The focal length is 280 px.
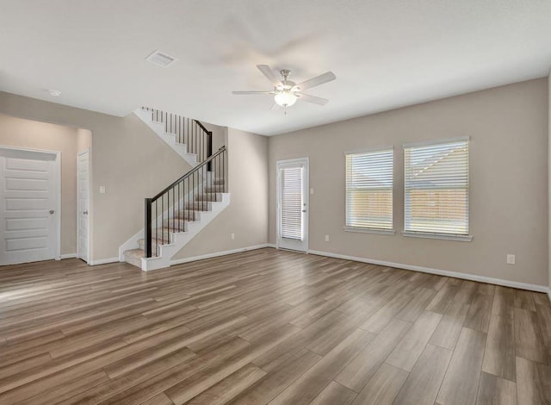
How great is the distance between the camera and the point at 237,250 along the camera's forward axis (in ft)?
20.7

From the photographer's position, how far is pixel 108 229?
208 inches

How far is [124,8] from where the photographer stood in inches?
90.7

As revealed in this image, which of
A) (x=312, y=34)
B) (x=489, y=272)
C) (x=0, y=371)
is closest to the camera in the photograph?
(x=0, y=371)

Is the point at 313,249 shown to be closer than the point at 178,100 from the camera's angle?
No

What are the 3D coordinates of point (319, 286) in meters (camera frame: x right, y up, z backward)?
(0.62, -1.18, -3.90)

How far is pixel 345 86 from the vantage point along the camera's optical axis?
391 centimetres

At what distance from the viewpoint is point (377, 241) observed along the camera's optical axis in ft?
16.9

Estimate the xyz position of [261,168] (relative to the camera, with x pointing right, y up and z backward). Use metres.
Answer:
(-0.35, 0.84, -6.88)

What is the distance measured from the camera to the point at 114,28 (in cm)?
258

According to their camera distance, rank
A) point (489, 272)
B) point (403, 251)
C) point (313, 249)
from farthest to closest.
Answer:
point (313, 249) → point (403, 251) → point (489, 272)

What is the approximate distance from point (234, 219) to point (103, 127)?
10.1 feet

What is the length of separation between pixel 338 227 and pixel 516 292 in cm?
285

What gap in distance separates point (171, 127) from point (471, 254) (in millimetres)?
6550

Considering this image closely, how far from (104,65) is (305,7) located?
8.14 ft

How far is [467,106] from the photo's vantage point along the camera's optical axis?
13.7ft

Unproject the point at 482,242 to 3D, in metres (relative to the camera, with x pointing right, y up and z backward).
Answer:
(3.02, -0.58, -4.06)

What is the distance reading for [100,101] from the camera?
4.48 metres

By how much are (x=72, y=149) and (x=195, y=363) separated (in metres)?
5.82

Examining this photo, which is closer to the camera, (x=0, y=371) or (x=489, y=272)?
(x=0, y=371)

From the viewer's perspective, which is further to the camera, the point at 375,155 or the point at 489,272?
the point at 375,155

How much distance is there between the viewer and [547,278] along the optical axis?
360 cm

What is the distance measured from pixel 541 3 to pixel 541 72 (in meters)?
1.73
